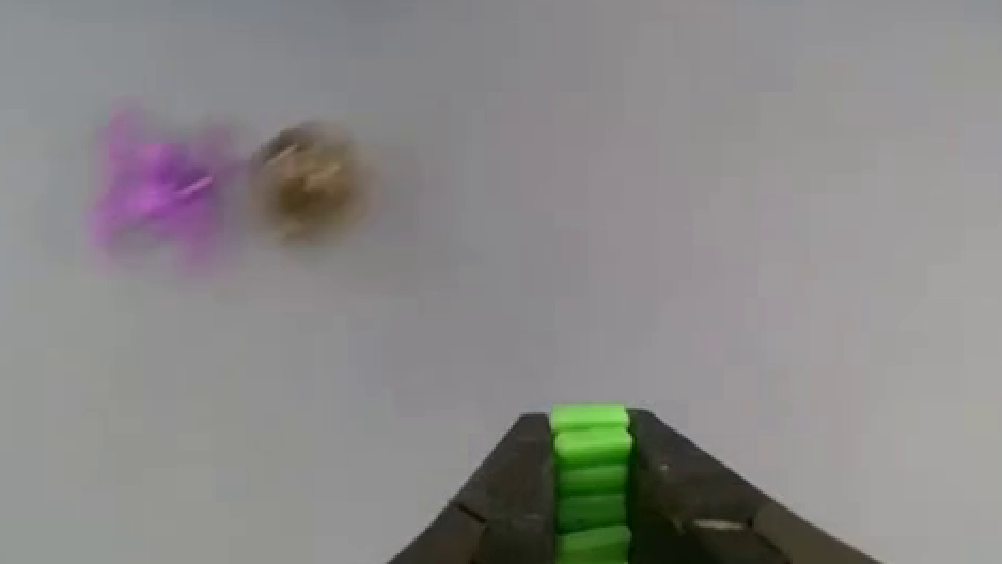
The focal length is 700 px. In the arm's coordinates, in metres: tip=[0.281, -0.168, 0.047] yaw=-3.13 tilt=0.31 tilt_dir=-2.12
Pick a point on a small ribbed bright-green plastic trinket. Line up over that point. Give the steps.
Small ribbed bright-green plastic trinket: at (586, 507)
Going straight down, the gripper lands at: (582, 458)
Gap right in the picture ~ -0.003 m
Gap up in the picture ~ -0.002 m
Picture right, in the arm's axes = (cos(yaw), sin(yaw)) = (cos(-3.13), sin(-3.13)) = (-1.000, -0.012)
Picture up, in the arm's axes = (-sin(yaw), cos(yaw)) = (0.012, -1.000)
Move = gap right * picture right + gap up * picture up = -0.003 * (-1.000, -0.012) + (-0.002) * (0.012, -1.000) = (0.003, 0.002) m
Target = tip + move = (0.281, -0.168) + (0.003, 0.002) = (0.284, -0.166) m
Distance to move = sqrt(0.003**2 + 0.002**2) = 0.004 m
Lined up before moving (within 0.02 m)? 0.004 < 0.02, so yes
